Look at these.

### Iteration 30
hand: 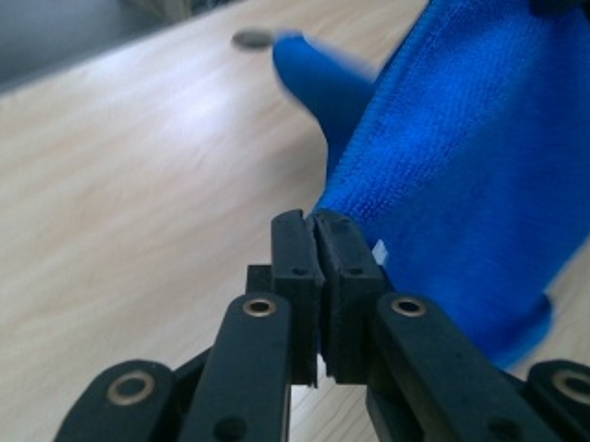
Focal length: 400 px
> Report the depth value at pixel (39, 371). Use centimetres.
About 20.7 cm.
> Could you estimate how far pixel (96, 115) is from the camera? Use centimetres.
About 34.5 cm.
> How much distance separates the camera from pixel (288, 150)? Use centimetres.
About 33.1 cm.
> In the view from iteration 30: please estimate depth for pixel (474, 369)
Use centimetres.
About 5.3 cm.

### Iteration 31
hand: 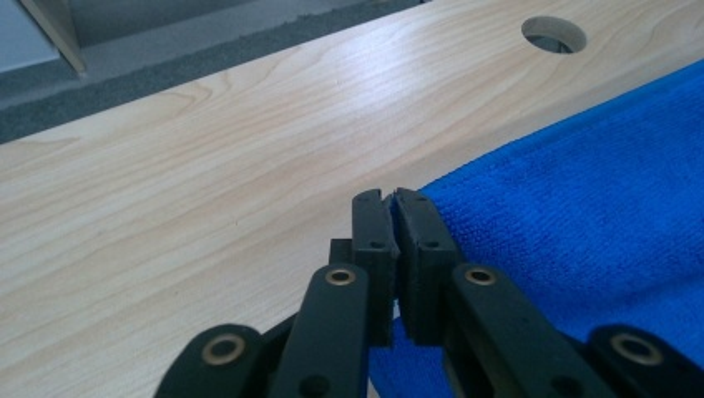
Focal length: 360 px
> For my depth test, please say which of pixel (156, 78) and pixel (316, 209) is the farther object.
Pixel (156, 78).
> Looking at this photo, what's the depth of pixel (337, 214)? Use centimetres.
About 18.8 cm.
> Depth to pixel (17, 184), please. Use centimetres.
About 19.5 cm.

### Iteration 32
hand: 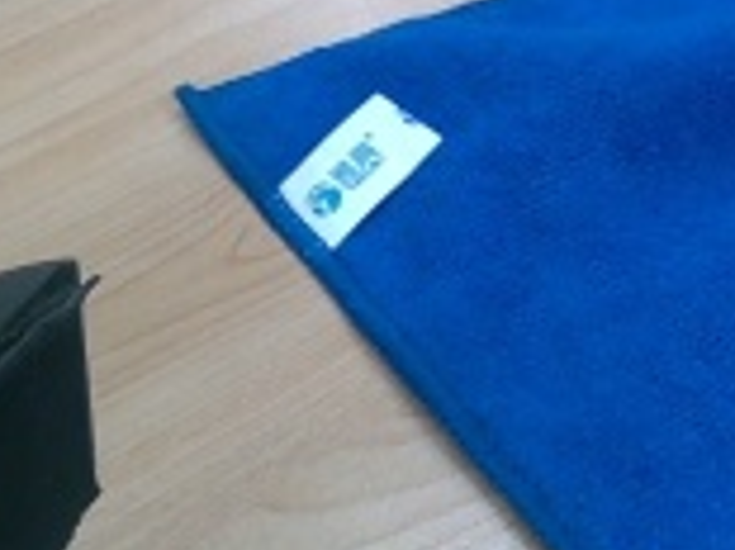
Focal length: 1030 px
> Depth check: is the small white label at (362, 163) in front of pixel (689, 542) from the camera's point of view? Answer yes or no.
No.
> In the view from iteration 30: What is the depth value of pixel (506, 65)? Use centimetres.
About 15.1 cm.
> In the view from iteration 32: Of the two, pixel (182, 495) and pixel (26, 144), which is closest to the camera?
Pixel (182, 495).
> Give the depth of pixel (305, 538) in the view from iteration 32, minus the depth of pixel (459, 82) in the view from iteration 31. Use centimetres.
-6.0 cm.
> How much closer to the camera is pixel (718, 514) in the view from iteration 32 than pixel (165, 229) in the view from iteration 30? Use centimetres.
8.4 cm.
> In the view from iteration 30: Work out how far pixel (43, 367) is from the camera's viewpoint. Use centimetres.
About 20.8 cm.
